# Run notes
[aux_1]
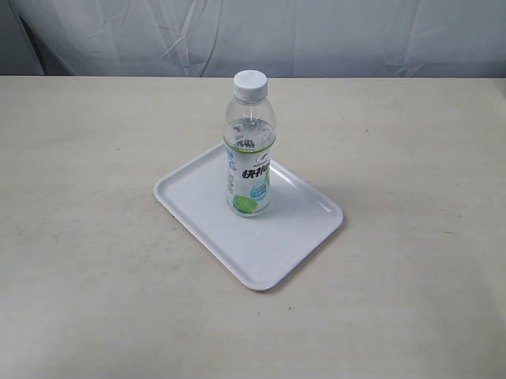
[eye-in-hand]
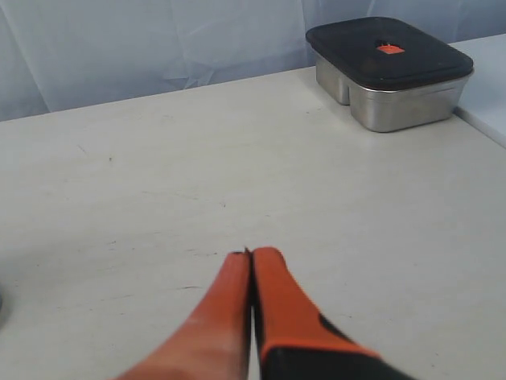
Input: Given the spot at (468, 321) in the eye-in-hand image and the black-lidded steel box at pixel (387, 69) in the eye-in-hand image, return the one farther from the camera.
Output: the black-lidded steel box at pixel (387, 69) in the eye-in-hand image
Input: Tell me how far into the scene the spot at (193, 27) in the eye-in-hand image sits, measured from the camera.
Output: approximately 63.2 cm
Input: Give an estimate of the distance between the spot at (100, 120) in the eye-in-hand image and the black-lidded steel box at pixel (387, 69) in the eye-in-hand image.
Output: approximately 40.4 cm
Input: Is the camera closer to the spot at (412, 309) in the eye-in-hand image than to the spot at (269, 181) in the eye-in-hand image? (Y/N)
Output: Y
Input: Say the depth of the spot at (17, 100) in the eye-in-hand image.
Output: approximately 65.9 cm
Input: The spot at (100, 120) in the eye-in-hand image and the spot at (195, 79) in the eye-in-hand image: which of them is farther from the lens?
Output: the spot at (195, 79) in the eye-in-hand image
